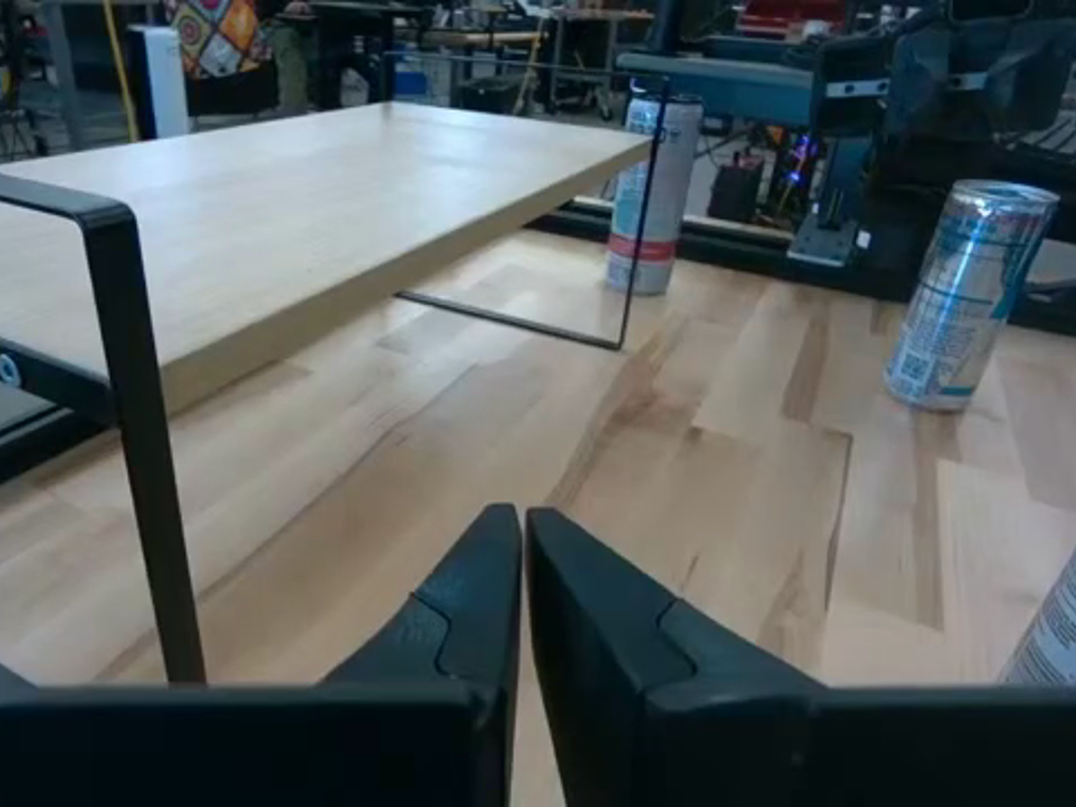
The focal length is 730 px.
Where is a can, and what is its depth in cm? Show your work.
Pixel: (996, 216)
Edges: (917, 404), (1009, 185)
Span in pixels = √((1009 − 917)² + (404 − 185)²) = 238 px
True span ≈ 13.7 cm
Distance from the camera = focal length × true span ÷ span in pixels = 730 × 13.7 ÷ 238 = 42.0 cm
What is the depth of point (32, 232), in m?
0.231
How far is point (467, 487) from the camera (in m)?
0.373
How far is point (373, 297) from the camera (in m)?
0.221
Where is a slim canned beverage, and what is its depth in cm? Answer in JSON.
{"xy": [678, 178], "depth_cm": 57.4}
